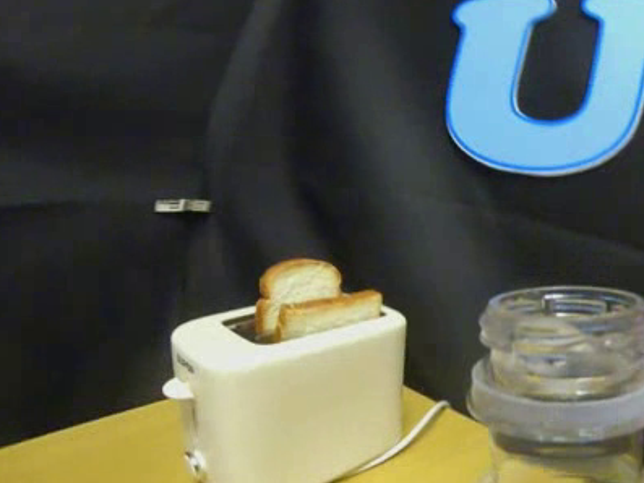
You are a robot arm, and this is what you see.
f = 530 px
What's the camera depth reading for the cream toaster at pixel [291, 412]? Tell me briefly.
=> The cream toaster at pixel [291, 412] sits about 42.7cm away.
Camera distance of point [377, 321]? Tell me briefly.
=> I'd estimate 48.8cm.
Okay, point [221, 229] versus point [357, 135]: which one's closer to the camera? Tell me briefly.
=> Point [357, 135], by the look of it.
Estimate the distance between the camera and point [445, 256]. Tell me briefly.
=> Estimated at 70.6cm.
Work out how far the cream toaster at pixel [291, 412] is from point [586, 414]. Tell me briefly.
=> ~38.7cm
From this vantage point, how far off is point [474, 467]? Tell me briefly.
=> 47.1cm, roughly.
Please report the distance between the lens and point [586, 414]. Tell me briefly.
=> The depth is 6.8cm.
